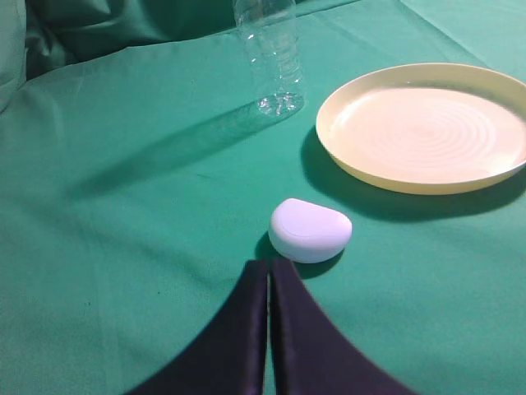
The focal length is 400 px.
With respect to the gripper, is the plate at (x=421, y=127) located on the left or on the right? Looks like right.
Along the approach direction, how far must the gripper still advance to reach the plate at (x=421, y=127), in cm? It's 26.1 centimeters.
